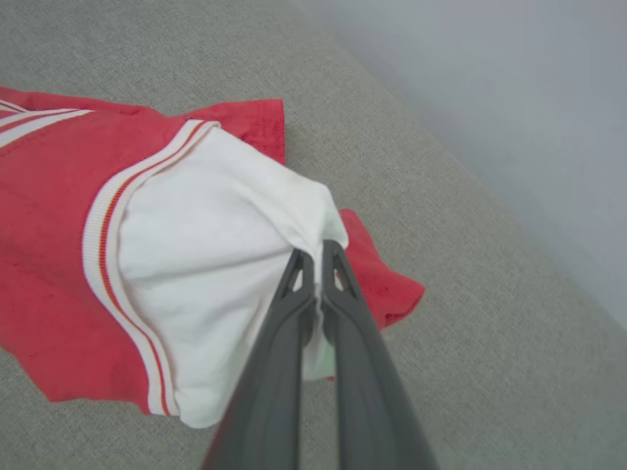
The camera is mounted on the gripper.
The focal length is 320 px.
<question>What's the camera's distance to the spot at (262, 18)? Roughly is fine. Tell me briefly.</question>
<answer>From the lens, the spot at (262, 18) is about 28 cm away.</answer>
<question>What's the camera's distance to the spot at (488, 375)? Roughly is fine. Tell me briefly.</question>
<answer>From the lens, the spot at (488, 375) is about 23 cm away.</answer>
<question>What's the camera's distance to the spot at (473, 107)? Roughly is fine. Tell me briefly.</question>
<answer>From the lens, the spot at (473, 107) is about 41 cm away.</answer>
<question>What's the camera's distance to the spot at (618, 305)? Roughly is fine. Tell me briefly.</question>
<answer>From the lens, the spot at (618, 305) is about 44 cm away.</answer>
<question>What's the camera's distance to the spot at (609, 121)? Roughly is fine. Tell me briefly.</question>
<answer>From the lens, the spot at (609, 121) is about 32 cm away.</answer>
